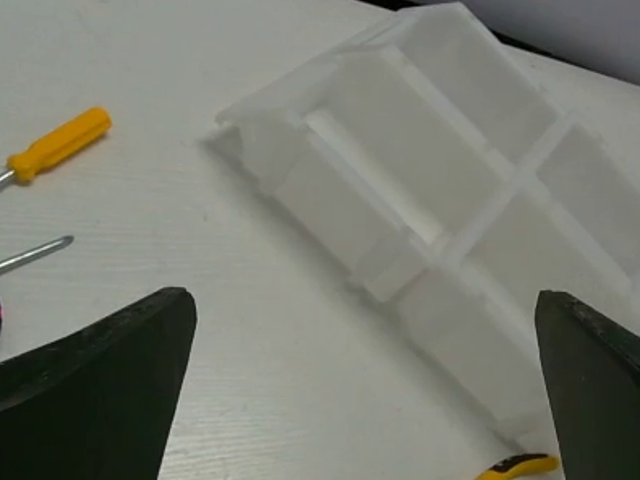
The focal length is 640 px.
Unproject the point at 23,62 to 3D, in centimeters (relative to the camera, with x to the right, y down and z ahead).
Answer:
(-19.3, -11.6, 43.4)

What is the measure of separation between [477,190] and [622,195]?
0.157 metres

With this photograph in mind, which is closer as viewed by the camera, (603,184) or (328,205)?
(328,205)

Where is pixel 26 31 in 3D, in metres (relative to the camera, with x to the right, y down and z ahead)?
(-0.197, -0.141, 0.447)

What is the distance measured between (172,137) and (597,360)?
0.390 m

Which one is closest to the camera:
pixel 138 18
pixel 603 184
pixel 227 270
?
pixel 227 270

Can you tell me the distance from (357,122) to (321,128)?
0.095 ft

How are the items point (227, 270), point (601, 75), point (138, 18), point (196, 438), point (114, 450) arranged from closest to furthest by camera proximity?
point (114, 450), point (196, 438), point (227, 270), point (138, 18), point (601, 75)

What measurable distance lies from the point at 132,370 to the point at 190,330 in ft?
0.123

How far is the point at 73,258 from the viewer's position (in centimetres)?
38.4

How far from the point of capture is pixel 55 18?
1.513 feet

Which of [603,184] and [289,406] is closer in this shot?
[289,406]

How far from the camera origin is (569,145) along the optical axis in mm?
532

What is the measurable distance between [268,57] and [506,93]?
0.681ft

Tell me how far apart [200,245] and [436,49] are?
0.291m

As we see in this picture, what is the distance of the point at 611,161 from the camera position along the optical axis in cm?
52.2

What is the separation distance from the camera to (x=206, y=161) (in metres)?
0.453

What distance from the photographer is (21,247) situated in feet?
1.231

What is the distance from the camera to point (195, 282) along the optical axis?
0.406 m

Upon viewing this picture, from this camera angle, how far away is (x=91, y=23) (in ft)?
1.546

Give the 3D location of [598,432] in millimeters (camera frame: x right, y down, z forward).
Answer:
(46, 32, 102)

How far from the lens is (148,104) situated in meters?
0.457

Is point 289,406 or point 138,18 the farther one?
point 138,18
